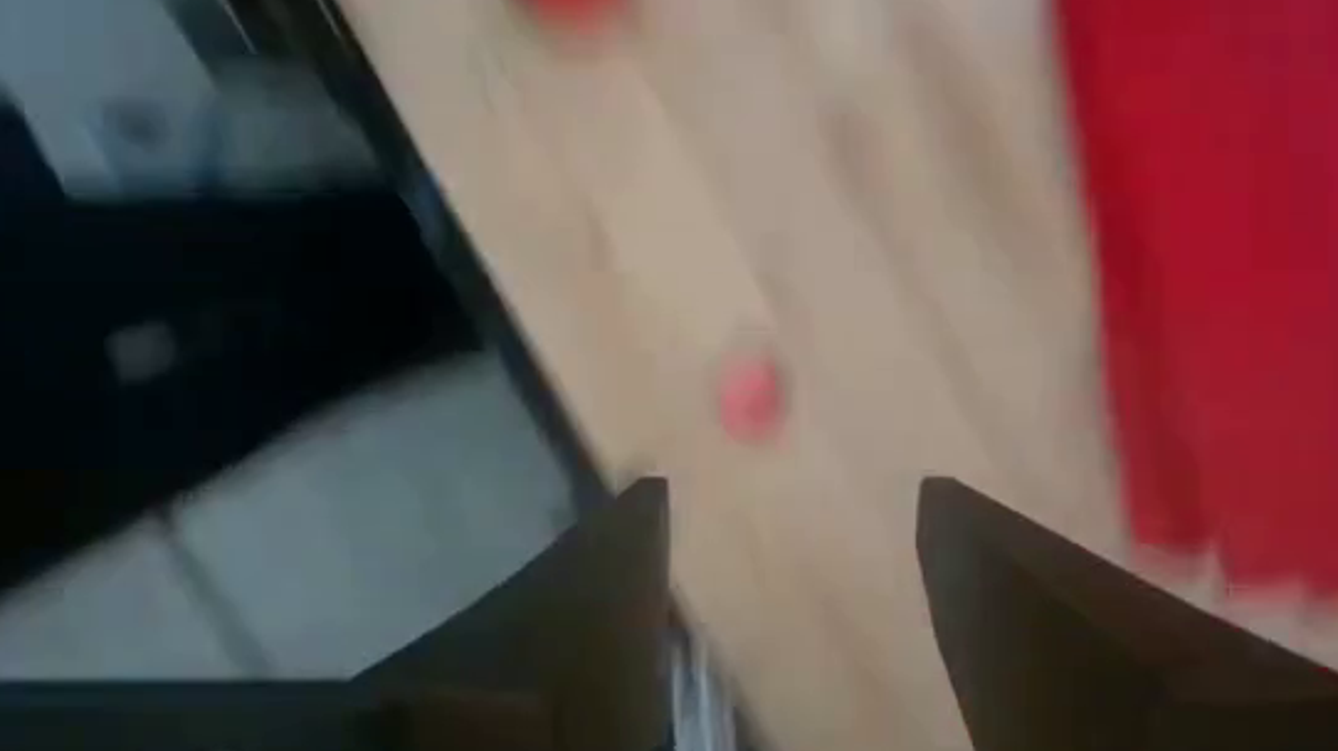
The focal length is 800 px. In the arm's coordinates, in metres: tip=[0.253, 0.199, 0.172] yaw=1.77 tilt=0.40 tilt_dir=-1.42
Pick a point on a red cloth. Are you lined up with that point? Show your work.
Red cloth: at (1297, 43)
Spot straight below the gripper: (974, 256)
Offset right in the image ≈ 0.076 m
Offset up in the image ≈ 0.064 m
Image right, in the arm's axes = (cos(yaw), sin(yaw)) = (cos(1.77), sin(1.77)) = (-0.198, 0.980)
Image up, in the arm's axes = (-sin(yaw), cos(yaw)) = (-0.980, -0.198)
Move = offset right × image right + offset up × image up = 0.076 × (-0.198, 0.980) + 0.064 × (-0.980, -0.198) = (-0.078, 0.062) m
Goal = tip + move = (0.253, 0.199) + (-0.078, 0.062) = (0.175, 0.261) m
Length of the move = √((-0.078)² + 0.062²) = 0.100 m
Lined up (within 0.02 m)? 0.100 ≥ 0.02, so no
